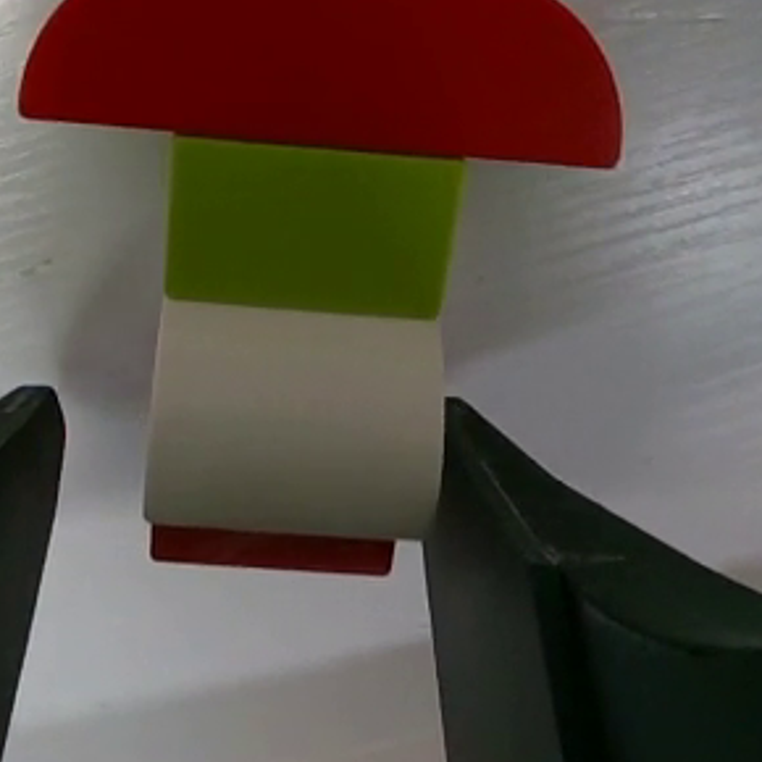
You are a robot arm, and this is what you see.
Prompt: What would a ruler say the yellow-green brick is, lengthwise?
A. 4.9cm B. 1.9cm C. 1.2cm D. 3.1cm
Response: D.

Prompt: How wide is the yellow-green brick from the gripper's point of view?
A. 3.4cm B. 1.8cm
Response: B.

Prompt: From where this photo was taken, how far away is the yellow-green brick?
A. 11.1cm B. 6.4cm C. 3.7cm D. 19.3cm
Response: A.

